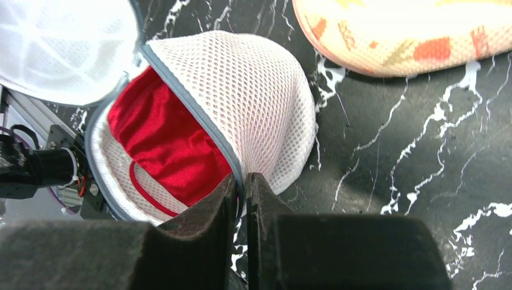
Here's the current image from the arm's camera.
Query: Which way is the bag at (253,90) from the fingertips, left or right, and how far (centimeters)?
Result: Right by 0.8 cm.
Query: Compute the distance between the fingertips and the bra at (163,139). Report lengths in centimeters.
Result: Around 9.9 cm.
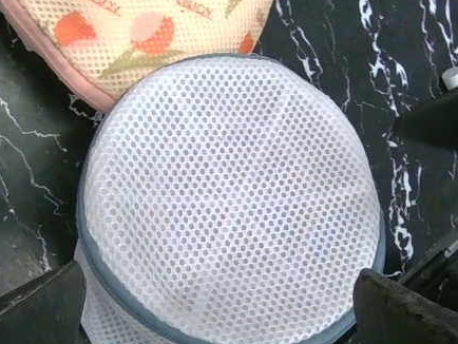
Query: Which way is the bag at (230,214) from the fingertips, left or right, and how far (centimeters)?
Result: Right by 0.6 cm.
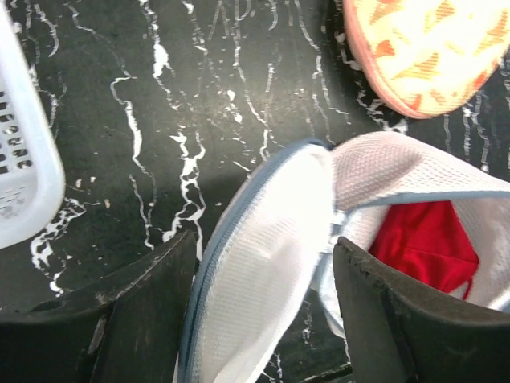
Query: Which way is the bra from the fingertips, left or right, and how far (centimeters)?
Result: Right by 14.1 cm.
